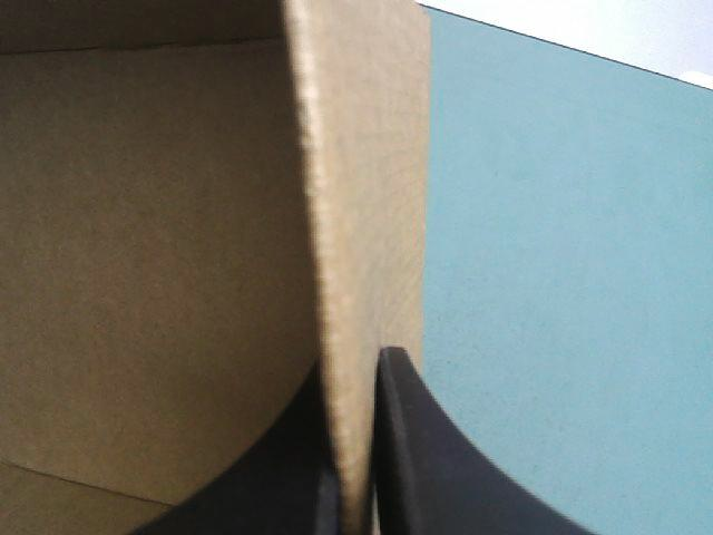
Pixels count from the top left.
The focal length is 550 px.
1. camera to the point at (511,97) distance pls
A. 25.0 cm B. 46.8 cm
B.
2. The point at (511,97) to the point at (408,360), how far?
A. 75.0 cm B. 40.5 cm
B.
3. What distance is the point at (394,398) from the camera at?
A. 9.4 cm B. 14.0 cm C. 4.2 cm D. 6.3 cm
A.
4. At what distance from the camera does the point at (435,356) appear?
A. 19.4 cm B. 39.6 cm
B.
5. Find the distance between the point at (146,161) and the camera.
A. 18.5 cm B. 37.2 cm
A.
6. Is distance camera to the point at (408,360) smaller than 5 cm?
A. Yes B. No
B.
